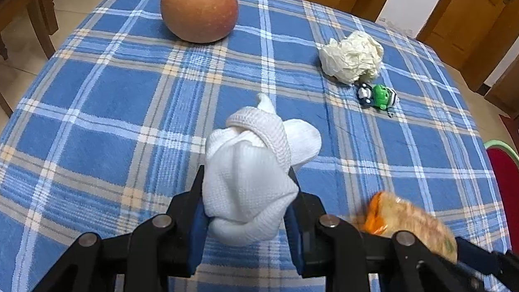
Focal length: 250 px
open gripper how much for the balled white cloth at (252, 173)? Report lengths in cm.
The span of the balled white cloth at (252, 173) from edge to edge is 4.1 cm.
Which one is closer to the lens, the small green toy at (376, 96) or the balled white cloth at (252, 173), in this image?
Comparing the small green toy at (376, 96) and the balled white cloth at (252, 173), the smaller distance from the camera belongs to the balled white cloth.
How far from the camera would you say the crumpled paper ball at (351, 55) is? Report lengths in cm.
The crumpled paper ball at (351, 55) appears at a camera distance of 22.2 cm.
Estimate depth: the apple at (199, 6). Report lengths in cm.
The apple at (199, 6) is at a depth of 20.3 cm.
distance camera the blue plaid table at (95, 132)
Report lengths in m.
From where the picture was taken, the blue plaid table at (95, 132) is about 0.158 m away.
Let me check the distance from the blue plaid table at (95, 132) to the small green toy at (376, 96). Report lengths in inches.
Taking depth into account, the blue plaid table at (95, 132) and the small green toy at (376, 96) are 9.8 in apart.
